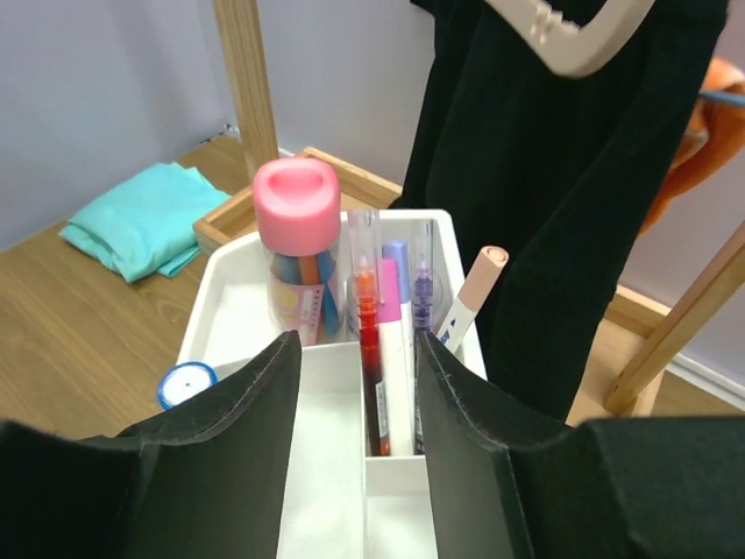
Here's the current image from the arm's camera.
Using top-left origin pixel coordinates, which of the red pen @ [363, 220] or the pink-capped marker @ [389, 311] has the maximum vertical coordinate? the pink-capped marker
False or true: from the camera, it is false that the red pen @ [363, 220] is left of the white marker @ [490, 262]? false
